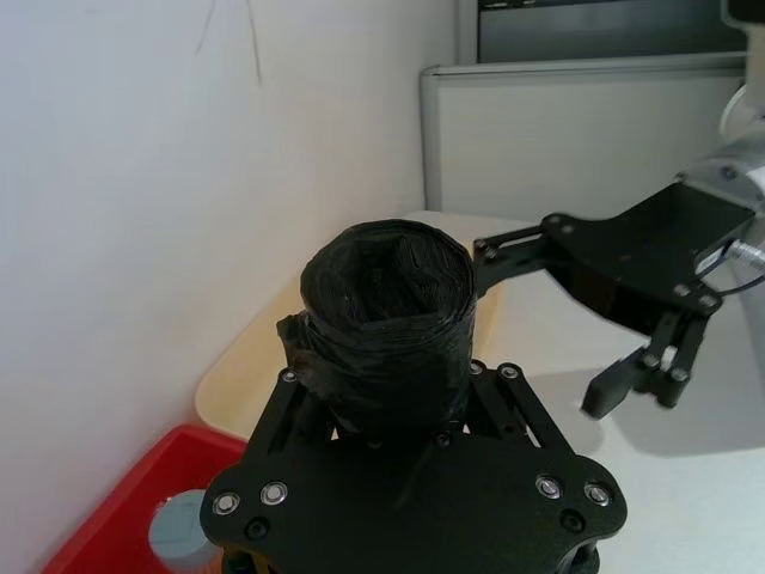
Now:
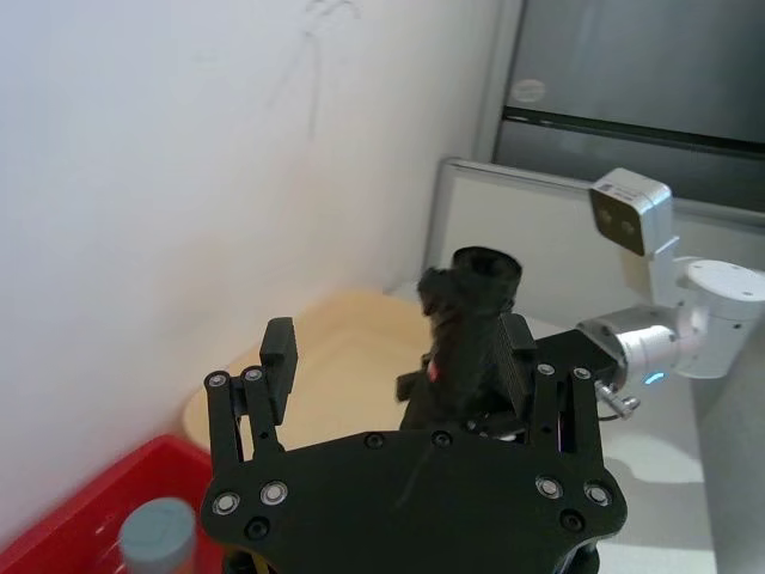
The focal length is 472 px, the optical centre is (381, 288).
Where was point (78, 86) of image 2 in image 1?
out of view
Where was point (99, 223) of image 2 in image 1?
[34, 225]
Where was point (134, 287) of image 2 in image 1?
[100, 285]
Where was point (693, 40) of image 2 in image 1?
out of view
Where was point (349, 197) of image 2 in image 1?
[323, 135]
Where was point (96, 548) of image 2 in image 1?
[139, 544]
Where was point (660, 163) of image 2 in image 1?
[667, 17]
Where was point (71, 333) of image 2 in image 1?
[41, 348]
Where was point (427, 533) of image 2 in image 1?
on the gripper
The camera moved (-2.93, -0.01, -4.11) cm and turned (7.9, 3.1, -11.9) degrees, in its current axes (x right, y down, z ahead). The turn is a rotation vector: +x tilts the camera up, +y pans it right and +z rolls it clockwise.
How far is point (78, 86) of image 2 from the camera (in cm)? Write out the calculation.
Match in image 1: out of view, so can't triangulate
Estimated depth ≈ 30.1 cm
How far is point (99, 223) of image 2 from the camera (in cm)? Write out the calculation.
Match in image 1: (34, 225)
Lens distortion: small
With the camera's turn undone = (34, 225) rotated by (-7.9, -3.1, 11.9) degrees = (15, 215)
Shift in x = 15 − 99 = -84 px
Pixels from centre = 15 − 381 = -366 px
Depth = (focal length × move right − pixels from centre × move ahead) ÷ shift = (472 × (-2.93) − (-366) × (-4.11)) ÷ (-84) = (-1382.96 − 1504.26) ÷ (-84) = -2887.22 ÷ (-84) = 34.4 cm
